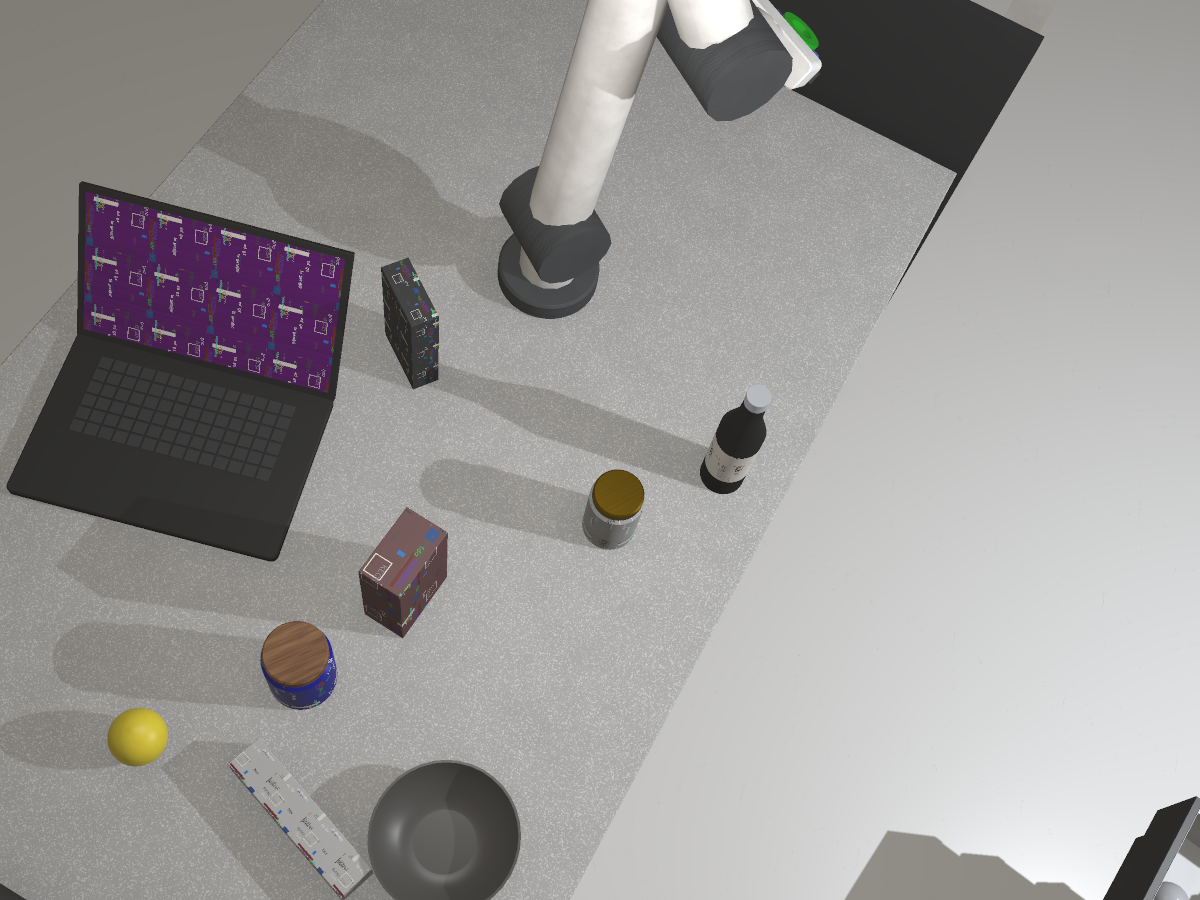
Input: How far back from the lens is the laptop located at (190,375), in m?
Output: 1.78 m
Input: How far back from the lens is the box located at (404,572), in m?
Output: 1.55 m
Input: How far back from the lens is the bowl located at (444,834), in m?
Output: 1.58 m
